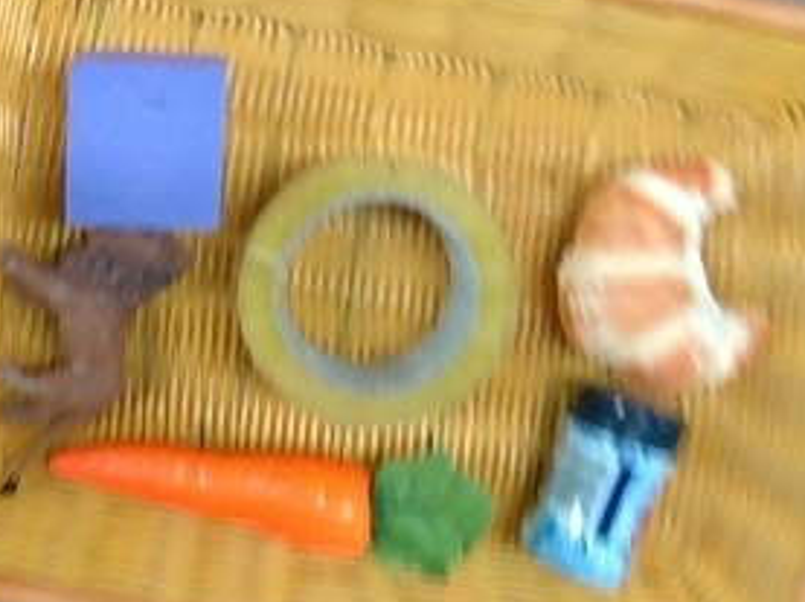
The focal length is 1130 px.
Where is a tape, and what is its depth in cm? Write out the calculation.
Location: (417, 385)
Opposite edges: (239, 290), (515, 290)
Apparent size = 515 − 239 = 276 px
True size ≈ 11.5 cm
Depth = focal length × true size ÷ apparent size = 1130 × 11.5 ÷ 276 = 47.1 cm
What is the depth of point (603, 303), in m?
0.459
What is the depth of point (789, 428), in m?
0.469
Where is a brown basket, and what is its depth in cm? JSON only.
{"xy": [527, 74], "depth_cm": 47.3}
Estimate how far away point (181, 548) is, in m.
0.467
